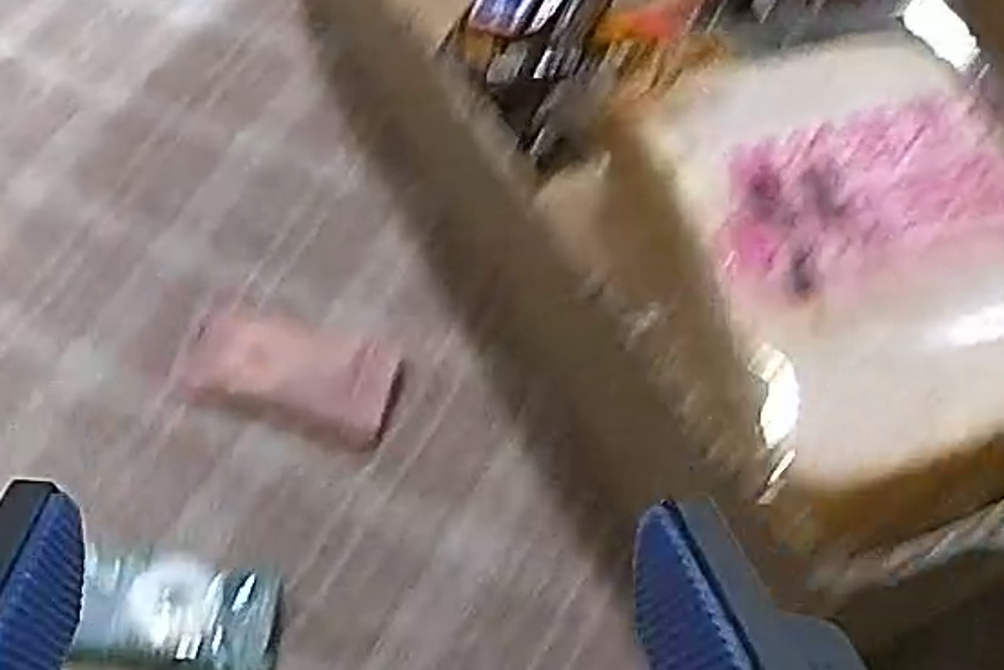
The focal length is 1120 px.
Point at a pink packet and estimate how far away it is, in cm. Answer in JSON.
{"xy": [265, 365], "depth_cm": 23.6}
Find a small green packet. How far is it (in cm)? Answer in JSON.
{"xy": [175, 612], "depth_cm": 20.0}
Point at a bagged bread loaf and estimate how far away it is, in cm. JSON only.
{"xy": [861, 267], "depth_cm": 19.2}
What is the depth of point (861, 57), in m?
0.219
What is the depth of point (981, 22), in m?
0.268
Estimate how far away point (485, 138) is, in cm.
19.2
